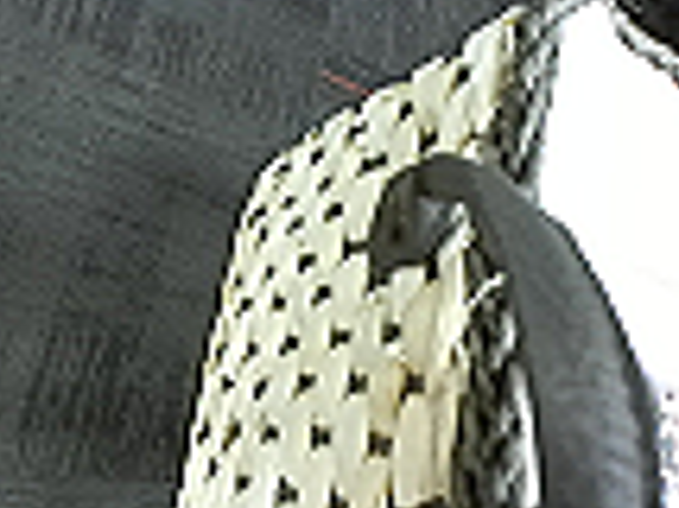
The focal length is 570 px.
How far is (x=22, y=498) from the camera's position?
1.851 feet

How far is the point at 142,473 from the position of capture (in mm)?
624

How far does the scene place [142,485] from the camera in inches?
24.47

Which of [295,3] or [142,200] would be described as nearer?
[142,200]

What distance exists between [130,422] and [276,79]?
1.569 ft

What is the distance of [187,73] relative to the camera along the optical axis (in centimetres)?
73.1

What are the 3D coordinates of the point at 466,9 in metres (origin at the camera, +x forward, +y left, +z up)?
(1.025, -0.228, 0.435)

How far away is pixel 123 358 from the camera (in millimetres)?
635

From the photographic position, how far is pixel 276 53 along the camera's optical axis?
803mm

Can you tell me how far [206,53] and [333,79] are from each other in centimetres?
18.9

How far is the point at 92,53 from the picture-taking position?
0.676 m

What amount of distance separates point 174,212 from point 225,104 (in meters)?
0.162

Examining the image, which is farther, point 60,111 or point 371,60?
point 371,60

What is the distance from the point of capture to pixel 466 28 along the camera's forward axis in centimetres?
101.9

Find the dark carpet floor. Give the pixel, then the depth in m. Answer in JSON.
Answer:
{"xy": [34, 206], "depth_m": 0.617}

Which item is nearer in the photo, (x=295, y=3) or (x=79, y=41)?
(x=79, y=41)

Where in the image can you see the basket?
(320, 384)

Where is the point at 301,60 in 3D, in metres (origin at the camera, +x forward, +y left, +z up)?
(0.825, 0.052, 0.274)

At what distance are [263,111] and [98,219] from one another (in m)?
0.261
